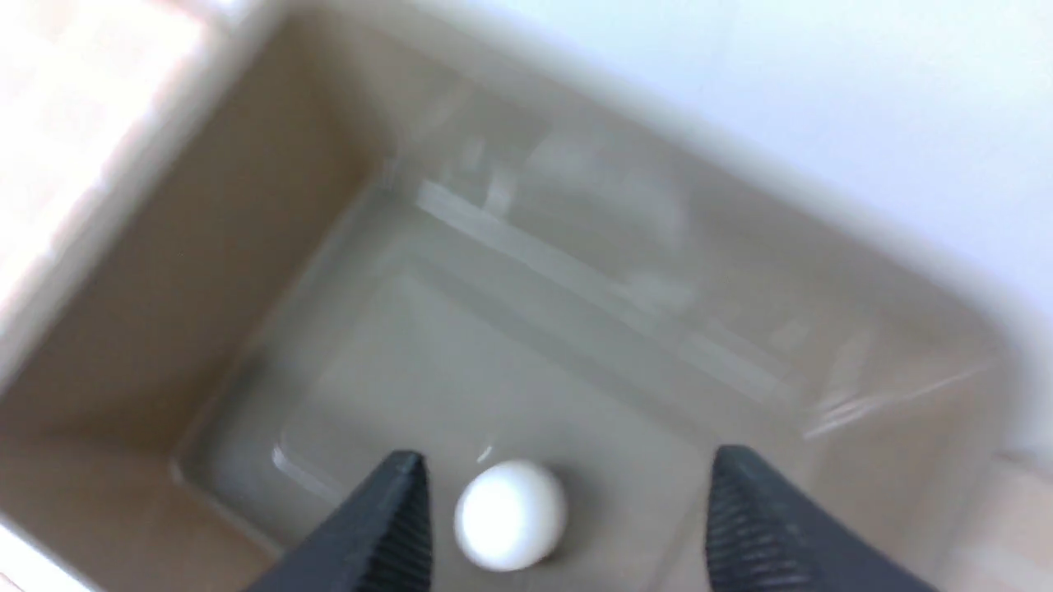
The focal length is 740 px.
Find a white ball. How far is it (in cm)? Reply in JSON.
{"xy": [510, 519], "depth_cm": 27.8}
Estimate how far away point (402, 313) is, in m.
0.35
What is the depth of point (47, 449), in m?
0.27
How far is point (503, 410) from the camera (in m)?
0.33
